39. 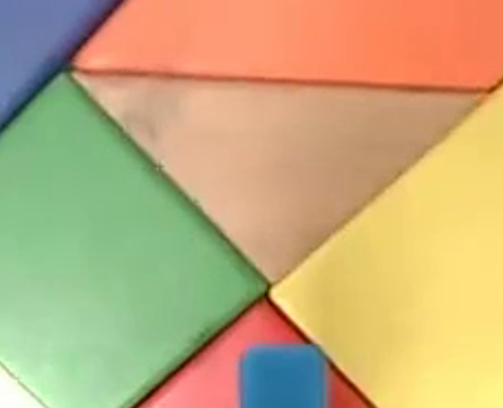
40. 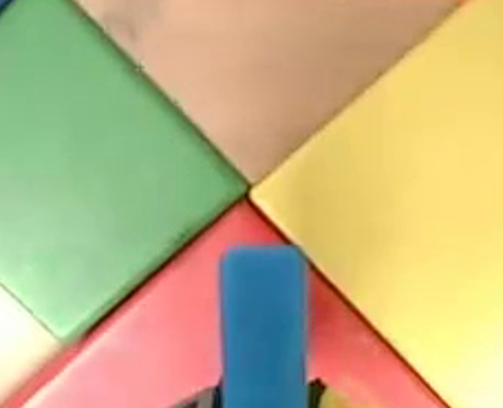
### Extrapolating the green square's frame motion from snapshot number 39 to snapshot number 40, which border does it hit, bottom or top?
Top.

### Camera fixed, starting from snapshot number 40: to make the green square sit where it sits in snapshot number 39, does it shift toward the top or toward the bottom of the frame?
Toward the bottom.

